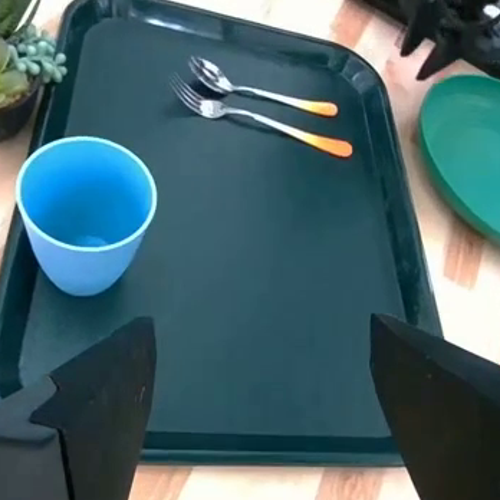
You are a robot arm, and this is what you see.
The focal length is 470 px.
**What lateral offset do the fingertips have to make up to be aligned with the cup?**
Left 0.105 metres.

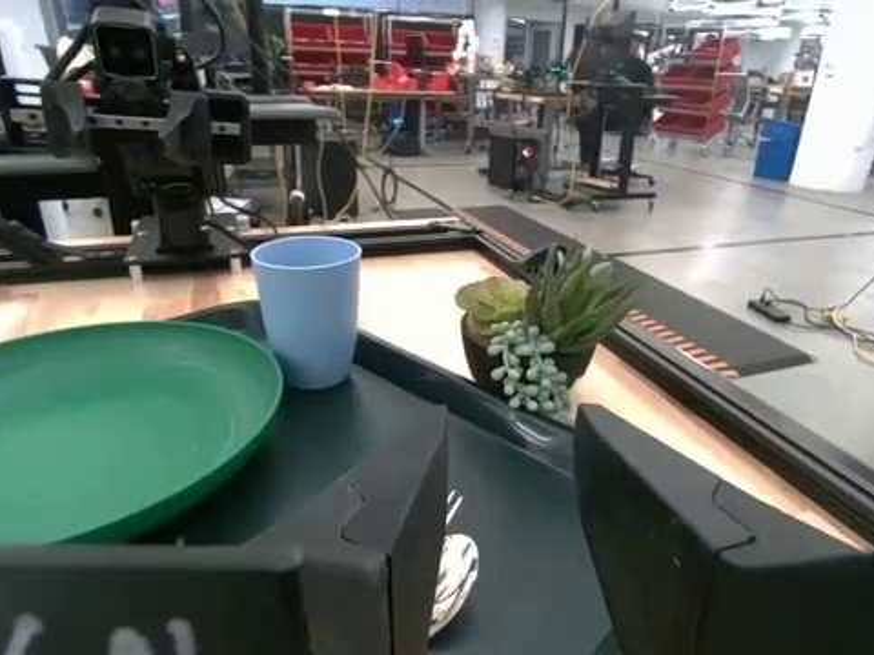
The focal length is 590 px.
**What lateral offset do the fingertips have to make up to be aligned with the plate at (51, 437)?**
Left 0.267 metres.

